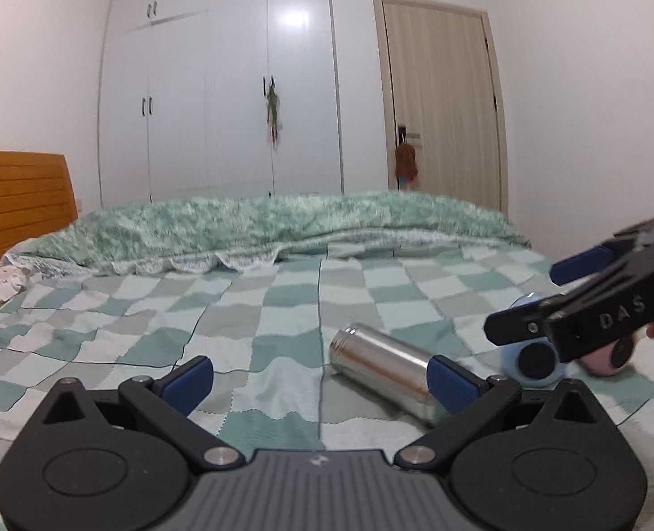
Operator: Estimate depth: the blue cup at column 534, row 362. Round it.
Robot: 28 centimetres.
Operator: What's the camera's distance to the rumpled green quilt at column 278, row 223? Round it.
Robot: 96 centimetres.
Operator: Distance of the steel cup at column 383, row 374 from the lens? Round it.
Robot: 29 centimetres.
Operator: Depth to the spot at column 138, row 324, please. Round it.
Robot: 51 centimetres.
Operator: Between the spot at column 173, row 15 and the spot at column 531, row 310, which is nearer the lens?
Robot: The spot at column 531, row 310.
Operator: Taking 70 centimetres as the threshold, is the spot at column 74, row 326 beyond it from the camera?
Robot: No.
